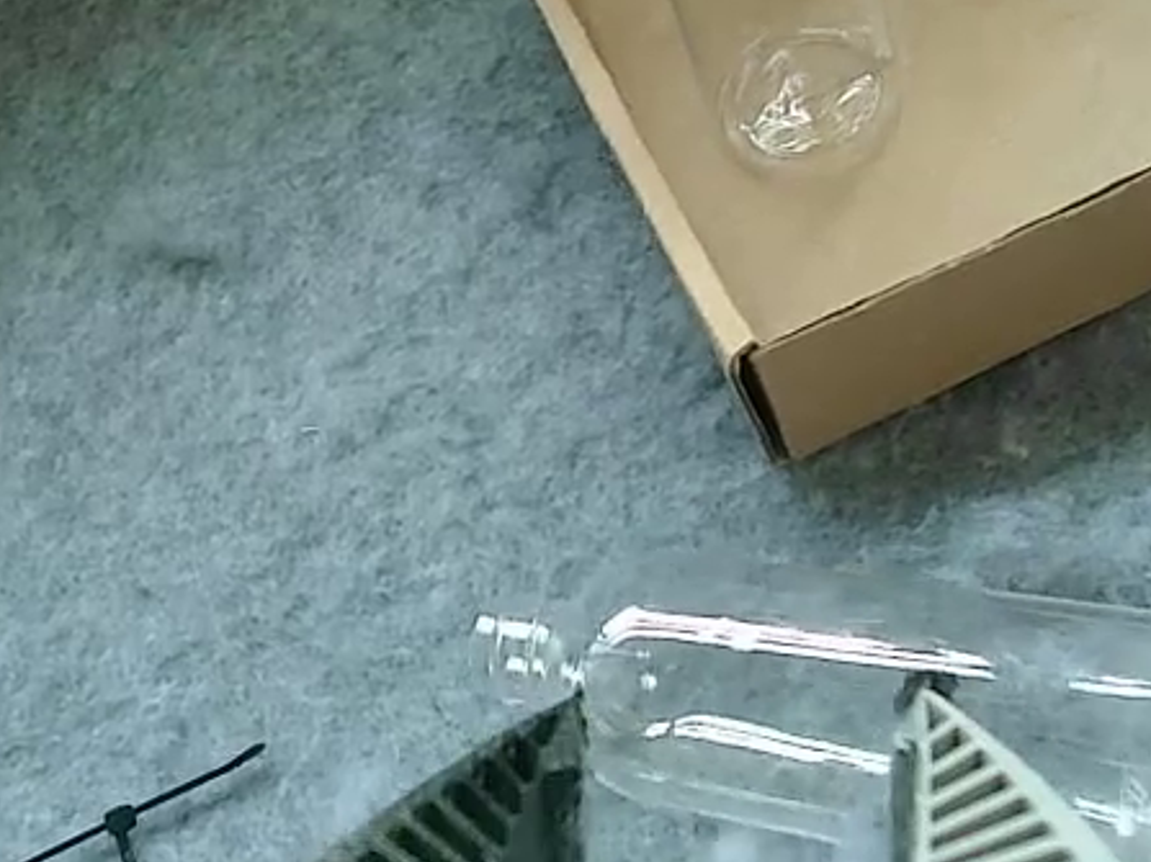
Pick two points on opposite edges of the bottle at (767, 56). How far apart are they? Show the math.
True size ~ 4.5 cm
Endpoints: (691, 56), (899, 56)
Size in pixels = 899 - 691 = 208 px
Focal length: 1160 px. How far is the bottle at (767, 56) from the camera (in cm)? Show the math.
Depth = focal length * true size / size in pixels = 1160 * 4.5 / 208 = 25.1 cm
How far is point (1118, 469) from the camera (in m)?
0.199
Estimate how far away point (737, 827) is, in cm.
19.9
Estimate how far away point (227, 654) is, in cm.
24.4
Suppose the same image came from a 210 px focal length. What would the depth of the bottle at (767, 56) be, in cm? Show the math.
Depth = focal length * true size / size in pixels = 210 * 4.5 / 208 = 4.5 cm
